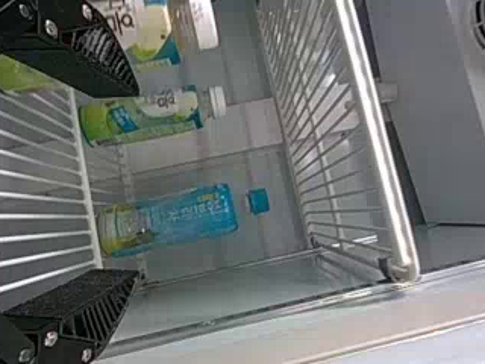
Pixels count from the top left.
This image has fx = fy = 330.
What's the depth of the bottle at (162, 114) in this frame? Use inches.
Somewhere near 15.7 in.

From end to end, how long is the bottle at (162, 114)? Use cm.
Roughly 17.7 cm at its longest.

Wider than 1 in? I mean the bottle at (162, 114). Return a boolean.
True

